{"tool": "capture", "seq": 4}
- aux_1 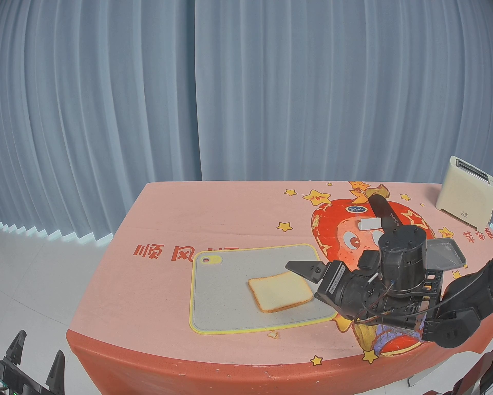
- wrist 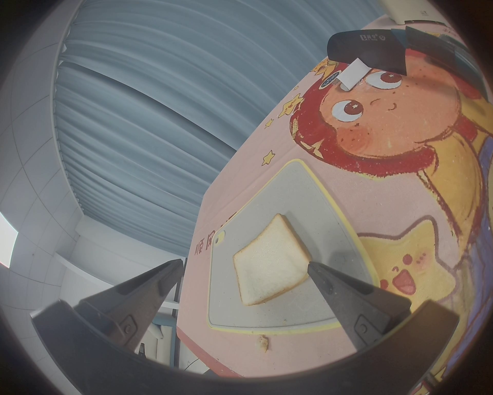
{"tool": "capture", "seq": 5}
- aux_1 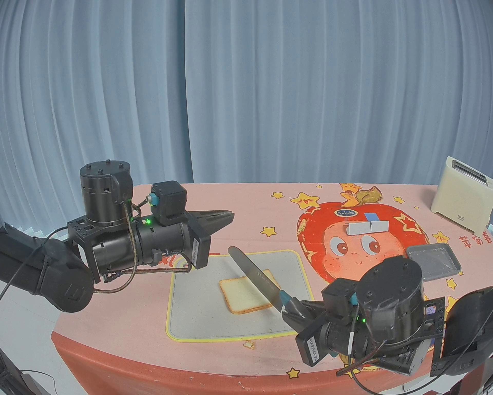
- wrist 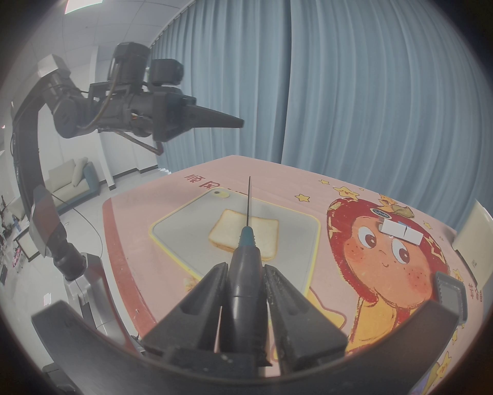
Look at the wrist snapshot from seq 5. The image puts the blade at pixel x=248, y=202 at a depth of 273 mm.
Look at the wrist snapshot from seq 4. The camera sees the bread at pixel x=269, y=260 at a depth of 132 mm.
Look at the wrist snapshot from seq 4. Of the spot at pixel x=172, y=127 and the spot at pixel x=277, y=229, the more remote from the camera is the spot at pixel x=172, y=127.
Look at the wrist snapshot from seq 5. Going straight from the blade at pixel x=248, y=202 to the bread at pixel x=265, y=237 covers 101 mm.
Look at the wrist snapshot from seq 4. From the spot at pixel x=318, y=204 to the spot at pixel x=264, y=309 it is 124 mm.
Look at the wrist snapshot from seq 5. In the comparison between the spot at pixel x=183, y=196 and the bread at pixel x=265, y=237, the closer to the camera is the bread at pixel x=265, y=237.
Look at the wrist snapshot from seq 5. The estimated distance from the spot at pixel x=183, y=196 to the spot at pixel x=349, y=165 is 957 mm.
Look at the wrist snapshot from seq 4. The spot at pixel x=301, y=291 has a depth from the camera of 96 mm.
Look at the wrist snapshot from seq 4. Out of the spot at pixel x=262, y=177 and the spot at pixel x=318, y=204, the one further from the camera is the spot at pixel x=262, y=177.
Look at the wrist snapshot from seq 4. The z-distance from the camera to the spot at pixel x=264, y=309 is 114 mm.
